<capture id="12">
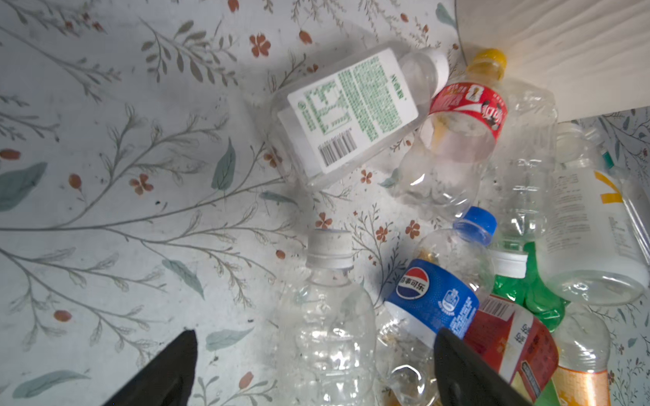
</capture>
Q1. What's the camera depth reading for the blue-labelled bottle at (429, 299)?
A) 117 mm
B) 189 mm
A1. B)

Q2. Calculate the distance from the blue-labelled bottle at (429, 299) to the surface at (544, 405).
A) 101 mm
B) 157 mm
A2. B)

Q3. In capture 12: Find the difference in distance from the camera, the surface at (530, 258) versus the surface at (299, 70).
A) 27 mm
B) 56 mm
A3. B)

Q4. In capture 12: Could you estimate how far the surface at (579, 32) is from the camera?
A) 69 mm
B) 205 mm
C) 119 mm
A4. B)

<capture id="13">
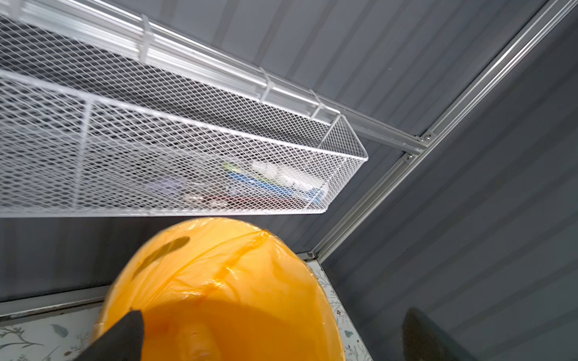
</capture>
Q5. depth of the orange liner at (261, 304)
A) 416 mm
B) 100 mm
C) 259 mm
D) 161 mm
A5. A)

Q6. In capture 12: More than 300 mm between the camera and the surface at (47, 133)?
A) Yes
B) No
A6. B)

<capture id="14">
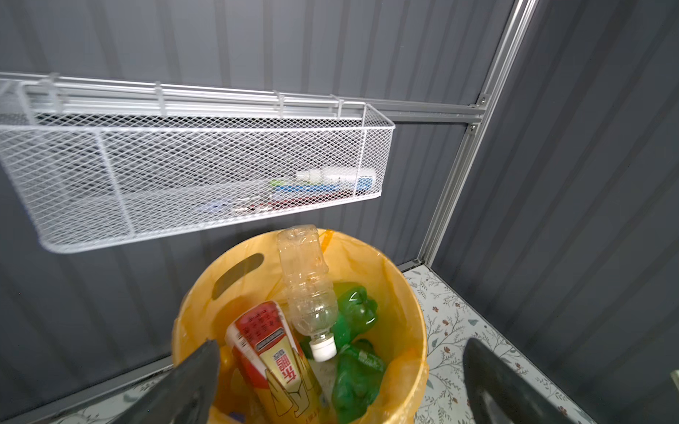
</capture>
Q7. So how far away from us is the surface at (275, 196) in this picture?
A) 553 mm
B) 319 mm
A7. B)

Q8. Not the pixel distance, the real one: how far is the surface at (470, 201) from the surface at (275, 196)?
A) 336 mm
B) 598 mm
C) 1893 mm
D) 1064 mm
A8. B)

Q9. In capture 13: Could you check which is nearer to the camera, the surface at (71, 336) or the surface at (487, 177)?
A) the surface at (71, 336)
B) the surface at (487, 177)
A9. A)

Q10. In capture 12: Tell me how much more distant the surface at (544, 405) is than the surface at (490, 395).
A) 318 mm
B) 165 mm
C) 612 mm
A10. B)

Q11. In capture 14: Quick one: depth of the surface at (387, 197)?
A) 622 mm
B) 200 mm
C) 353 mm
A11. A)

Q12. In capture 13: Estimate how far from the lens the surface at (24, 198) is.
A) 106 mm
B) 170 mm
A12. B)

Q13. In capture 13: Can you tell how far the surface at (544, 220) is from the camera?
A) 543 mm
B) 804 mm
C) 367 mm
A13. A)

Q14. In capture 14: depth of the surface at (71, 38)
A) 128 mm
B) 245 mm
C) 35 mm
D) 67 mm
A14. B)

